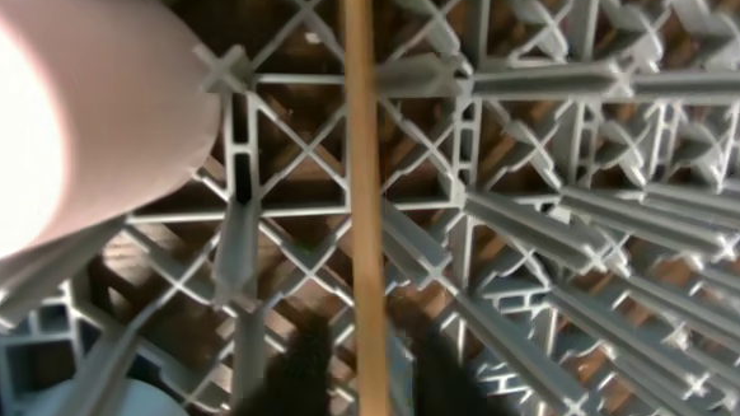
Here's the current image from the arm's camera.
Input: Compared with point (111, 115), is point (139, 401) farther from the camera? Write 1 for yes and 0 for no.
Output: 1
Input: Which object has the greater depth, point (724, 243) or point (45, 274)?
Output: point (724, 243)
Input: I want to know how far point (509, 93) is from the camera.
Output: 15.7 centimeters
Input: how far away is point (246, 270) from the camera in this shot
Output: 10.3 centimeters
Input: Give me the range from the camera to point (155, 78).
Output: 10.4 centimeters
